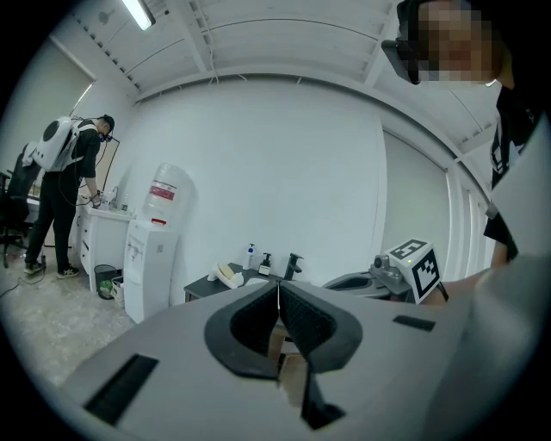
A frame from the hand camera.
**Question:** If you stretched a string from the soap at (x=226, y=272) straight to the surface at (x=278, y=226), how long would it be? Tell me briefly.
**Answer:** 44.1 centimeters or so.

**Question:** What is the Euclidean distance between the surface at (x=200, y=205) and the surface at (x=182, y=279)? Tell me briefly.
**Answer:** Around 60.2 centimeters.

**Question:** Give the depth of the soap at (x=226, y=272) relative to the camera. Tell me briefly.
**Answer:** About 51.6 centimeters from the camera.

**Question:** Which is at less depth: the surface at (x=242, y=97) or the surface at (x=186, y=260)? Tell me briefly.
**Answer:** the surface at (x=186, y=260)

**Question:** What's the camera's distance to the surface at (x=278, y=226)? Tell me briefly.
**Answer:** Roughly 84.9 centimeters from the viewpoint.

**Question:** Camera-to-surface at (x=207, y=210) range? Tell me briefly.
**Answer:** It's about 90.0 centimeters away.

